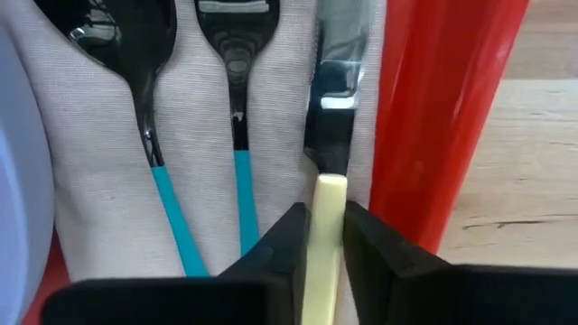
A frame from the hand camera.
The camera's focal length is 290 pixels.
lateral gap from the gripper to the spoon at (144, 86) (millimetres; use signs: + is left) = 59
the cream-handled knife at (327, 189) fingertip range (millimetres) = 16
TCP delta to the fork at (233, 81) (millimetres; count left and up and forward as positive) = [30, 47, 2]
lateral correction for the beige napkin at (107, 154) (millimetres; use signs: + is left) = 77
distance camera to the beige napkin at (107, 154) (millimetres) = 103
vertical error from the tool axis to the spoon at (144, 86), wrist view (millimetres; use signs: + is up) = 46
